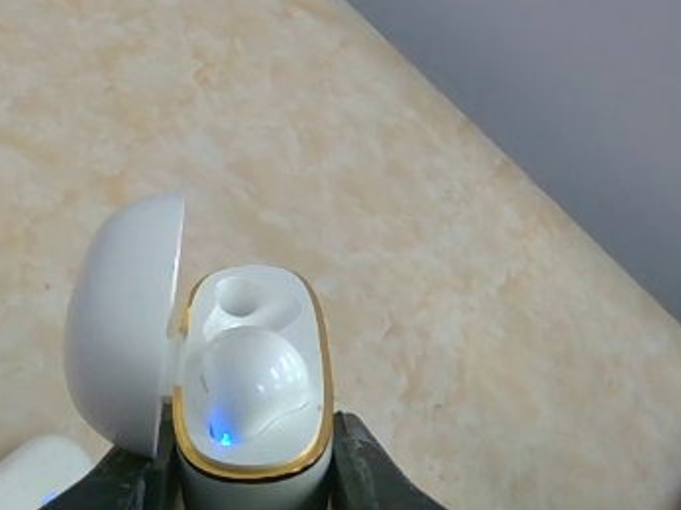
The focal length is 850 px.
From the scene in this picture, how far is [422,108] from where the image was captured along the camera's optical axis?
77.3 centimetres

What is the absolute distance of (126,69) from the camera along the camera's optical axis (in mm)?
583

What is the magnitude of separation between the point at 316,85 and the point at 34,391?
1.267ft

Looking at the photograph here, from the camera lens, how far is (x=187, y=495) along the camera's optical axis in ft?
0.388

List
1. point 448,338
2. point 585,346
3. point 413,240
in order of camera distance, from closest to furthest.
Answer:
point 448,338
point 413,240
point 585,346

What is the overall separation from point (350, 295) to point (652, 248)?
1.335 feet

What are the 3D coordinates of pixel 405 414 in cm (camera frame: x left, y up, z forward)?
(-3.9, -10.1, 53.6)

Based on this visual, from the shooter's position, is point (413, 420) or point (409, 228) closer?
point (413, 420)

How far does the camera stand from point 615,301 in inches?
29.99

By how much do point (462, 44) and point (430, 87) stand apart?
76 millimetres

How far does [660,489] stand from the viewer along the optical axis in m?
0.638

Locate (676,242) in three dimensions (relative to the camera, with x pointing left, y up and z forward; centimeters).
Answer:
(-31.5, 1.0, 84.4)

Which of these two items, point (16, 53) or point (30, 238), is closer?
point (30, 238)

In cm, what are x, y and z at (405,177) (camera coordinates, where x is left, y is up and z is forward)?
(-4.9, 6.0, 69.3)

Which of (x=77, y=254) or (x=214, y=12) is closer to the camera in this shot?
(x=77, y=254)

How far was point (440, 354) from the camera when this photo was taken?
590 millimetres

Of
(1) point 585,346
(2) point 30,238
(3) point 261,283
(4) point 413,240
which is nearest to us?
(3) point 261,283

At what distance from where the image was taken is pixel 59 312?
43.6cm

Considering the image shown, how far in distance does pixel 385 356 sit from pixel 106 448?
211 mm

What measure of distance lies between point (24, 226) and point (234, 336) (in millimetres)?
375

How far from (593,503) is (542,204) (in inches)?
11.65

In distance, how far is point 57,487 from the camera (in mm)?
355

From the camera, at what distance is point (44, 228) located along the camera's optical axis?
0.463m
